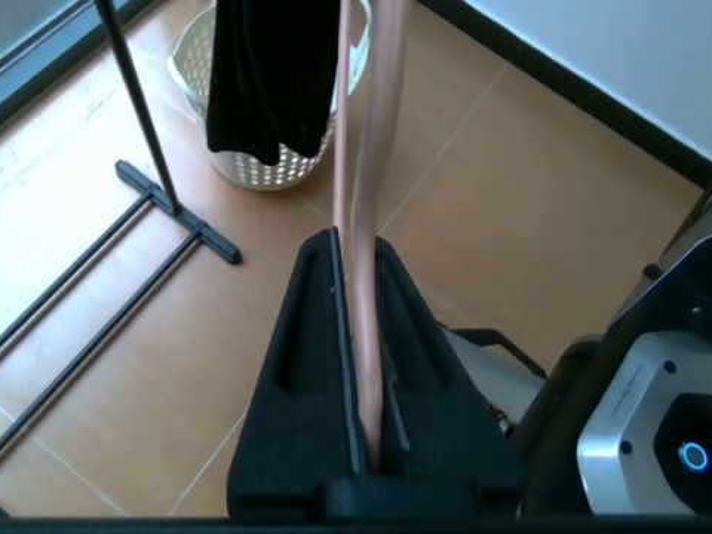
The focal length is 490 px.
quick q: the point at (x=103, y=227) under 500 millimeters from the cam?
no
Is the point at (x=125, y=212) out past 2000 millimeters from the camera?
no
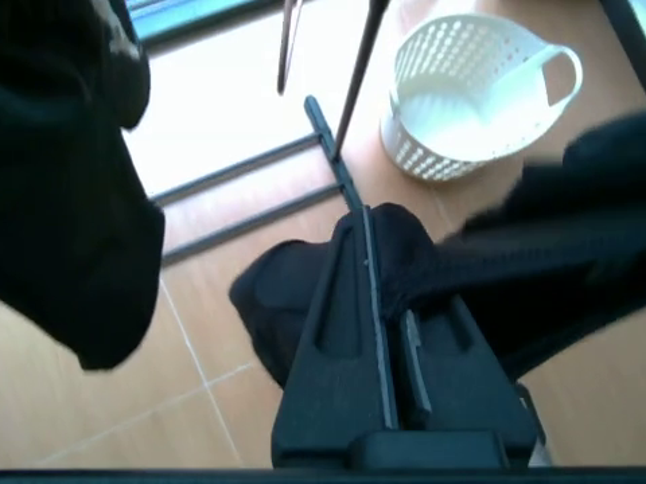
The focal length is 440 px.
quick q: the point at (x=353, y=144) under 900 millimeters from the cam?
no
Is the point at (x=194, y=234) out past 3000 millimeters from the camera?
no
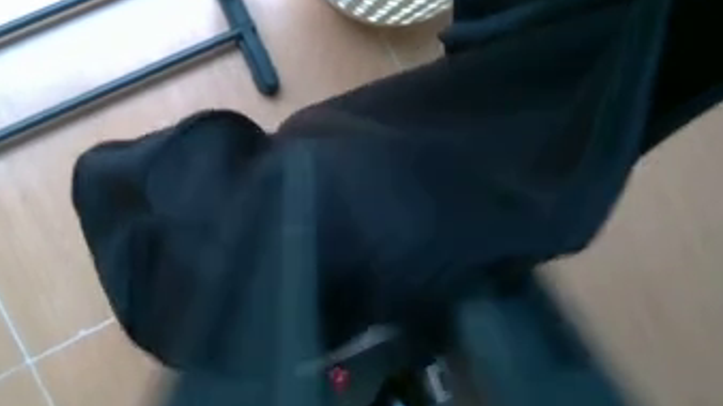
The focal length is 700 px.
quick q: the point at (x=664, y=191) under 4000 millimeters from the cam?
yes
Is the point at (x=60, y=242) out past 2400 millimeters from the camera?
no
